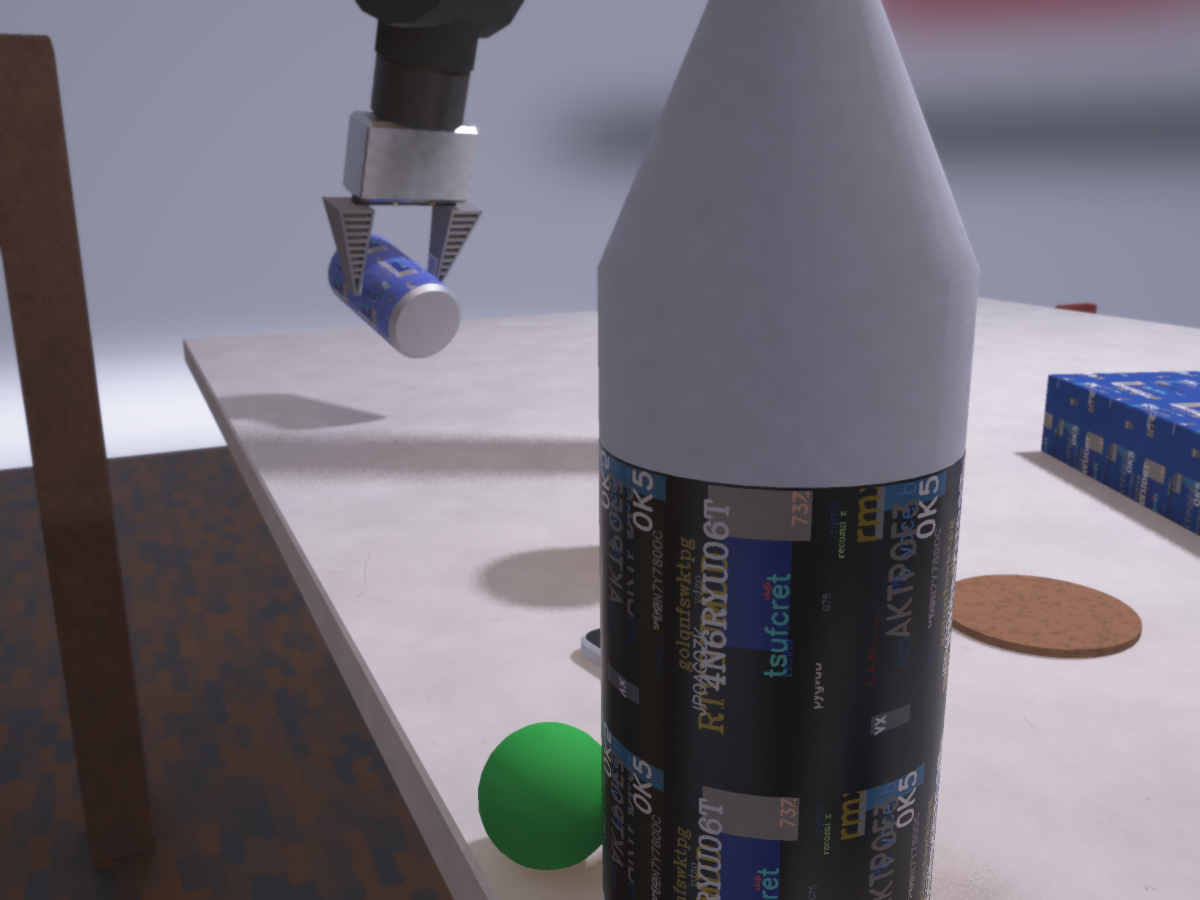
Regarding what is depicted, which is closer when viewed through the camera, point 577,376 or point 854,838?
point 854,838

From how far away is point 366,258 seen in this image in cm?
90.0

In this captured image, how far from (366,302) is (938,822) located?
0.657 m

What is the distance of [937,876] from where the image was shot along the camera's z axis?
32.3 centimetres

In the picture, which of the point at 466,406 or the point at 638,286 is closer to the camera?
the point at 638,286

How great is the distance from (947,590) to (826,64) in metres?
0.104

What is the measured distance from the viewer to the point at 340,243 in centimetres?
85.9

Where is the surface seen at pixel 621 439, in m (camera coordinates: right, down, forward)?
(0.004, -0.002, 0.212)

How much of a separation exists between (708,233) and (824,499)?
0.170ft

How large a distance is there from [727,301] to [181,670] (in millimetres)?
2556

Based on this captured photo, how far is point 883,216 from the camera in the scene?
0.188 metres

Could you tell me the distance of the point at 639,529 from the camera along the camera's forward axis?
21.1 cm

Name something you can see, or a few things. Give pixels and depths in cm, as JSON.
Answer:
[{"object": "ball", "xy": [543, 796], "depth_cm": 30.8}]

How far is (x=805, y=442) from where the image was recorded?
19.1 cm

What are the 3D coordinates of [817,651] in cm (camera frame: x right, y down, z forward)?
(4.1, 3.8, 20.1)

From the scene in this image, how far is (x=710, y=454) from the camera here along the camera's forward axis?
0.644 ft

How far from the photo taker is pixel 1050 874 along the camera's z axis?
32.3 centimetres

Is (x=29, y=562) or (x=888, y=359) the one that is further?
(x=29, y=562)
